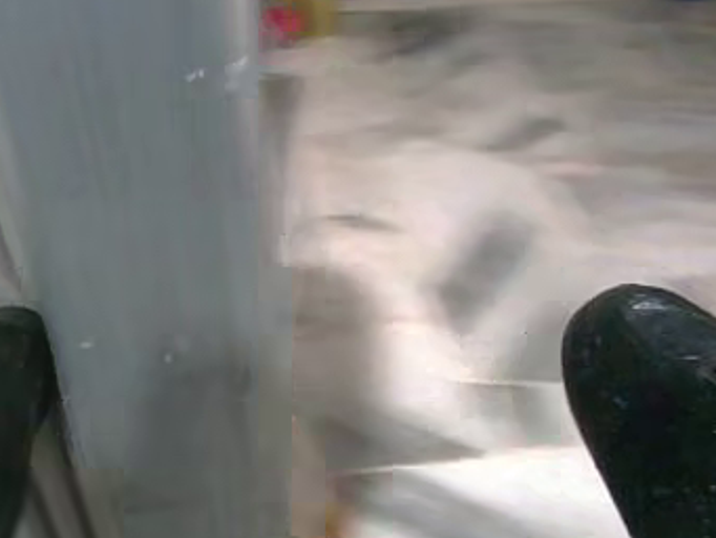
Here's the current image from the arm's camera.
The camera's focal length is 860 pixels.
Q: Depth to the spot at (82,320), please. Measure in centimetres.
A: About 9.8 cm
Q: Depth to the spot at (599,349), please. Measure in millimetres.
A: About 98 mm
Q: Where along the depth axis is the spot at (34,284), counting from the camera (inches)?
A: About 3.7 in
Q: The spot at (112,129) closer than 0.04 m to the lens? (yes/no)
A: No
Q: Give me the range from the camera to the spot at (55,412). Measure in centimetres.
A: About 9.6 cm
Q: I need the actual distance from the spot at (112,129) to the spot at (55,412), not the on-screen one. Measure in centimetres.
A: About 3.4 cm
